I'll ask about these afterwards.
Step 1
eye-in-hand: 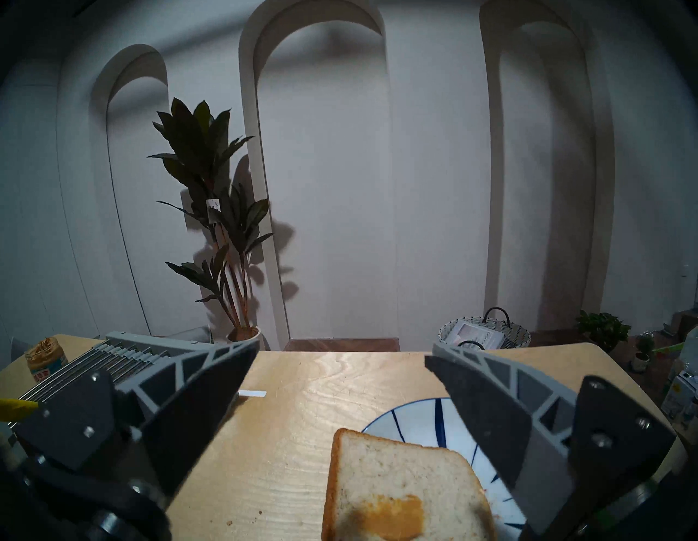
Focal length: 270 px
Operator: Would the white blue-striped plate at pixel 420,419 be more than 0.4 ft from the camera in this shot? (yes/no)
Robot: Yes.
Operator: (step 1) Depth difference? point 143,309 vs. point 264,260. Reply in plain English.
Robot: Point 143,309 is farther from the camera than point 264,260 by 1.5 ft.
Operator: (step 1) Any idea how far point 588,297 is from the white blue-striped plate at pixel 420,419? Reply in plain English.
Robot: Taking depth into account, point 588,297 and the white blue-striped plate at pixel 420,419 are 6.5 ft apart.
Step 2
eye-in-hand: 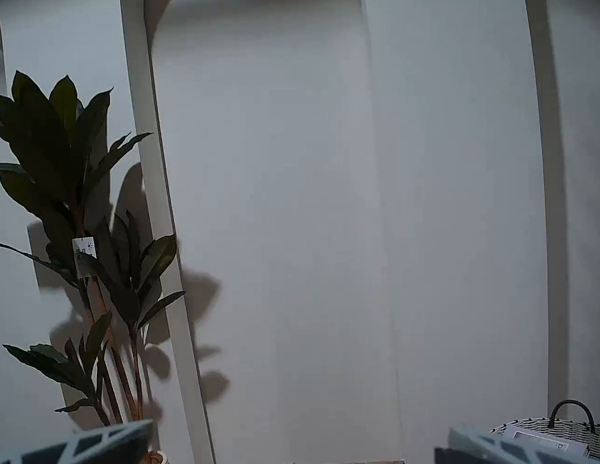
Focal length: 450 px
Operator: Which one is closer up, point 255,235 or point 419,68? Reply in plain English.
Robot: Between point 255,235 and point 419,68, the one more in the foreground is point 419,68.
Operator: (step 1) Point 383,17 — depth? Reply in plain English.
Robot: Point 383,17 is at a depth of 3.7 ft.
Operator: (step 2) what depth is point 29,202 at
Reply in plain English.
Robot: The distance between the lens and point 29,202 is 4.4 ft.
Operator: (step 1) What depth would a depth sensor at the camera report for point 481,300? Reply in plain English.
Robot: The scene depth at point 481,300 is 4.9 ft.
